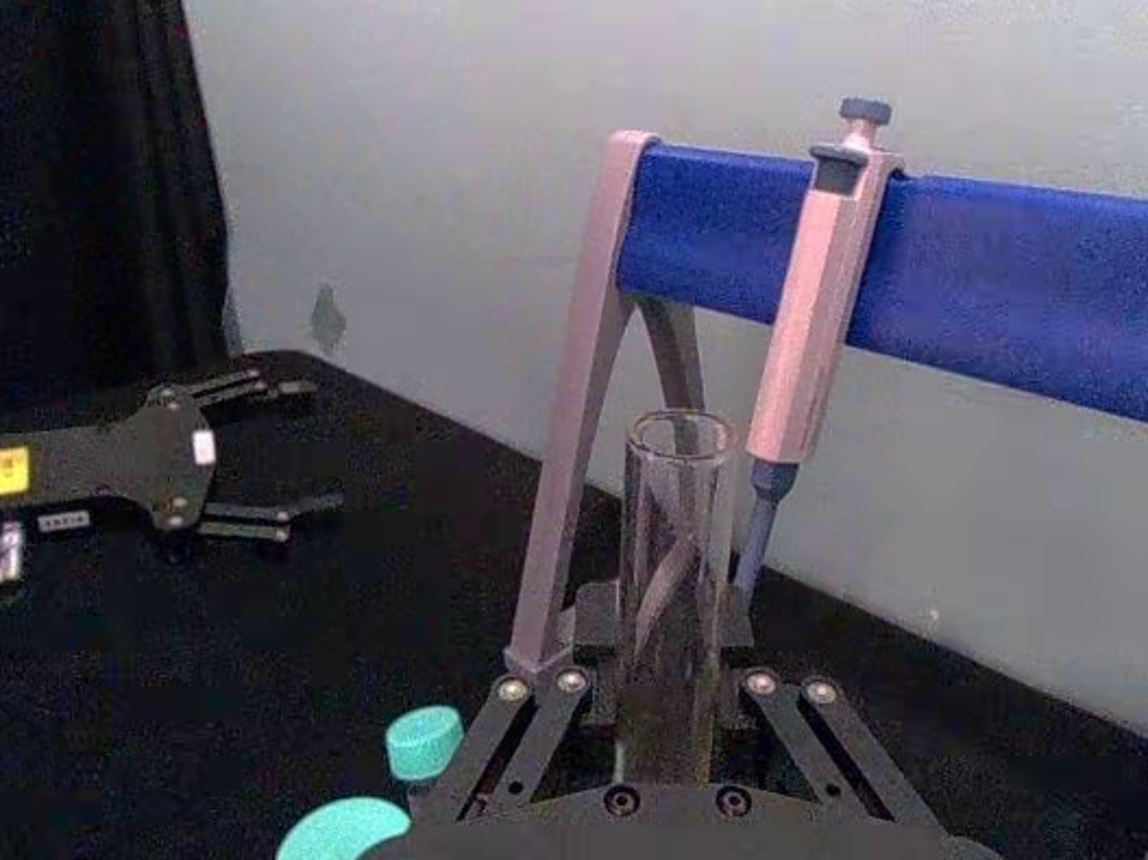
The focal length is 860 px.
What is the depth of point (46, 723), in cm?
40.3
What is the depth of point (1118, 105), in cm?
35.9
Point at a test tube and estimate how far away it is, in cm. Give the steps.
Pixel: (665, 467)
Edge pixels: (620, 592), (724, 598)
Span in pixels = √((724 - 620)² + (598 - 592)²) = 104 px
Physical span ≈ 1.6 cm
Depth = focal length · physical span / span in pixels = 860 · 1.6 / 104 = 13.2 cm
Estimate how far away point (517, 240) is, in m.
0.637
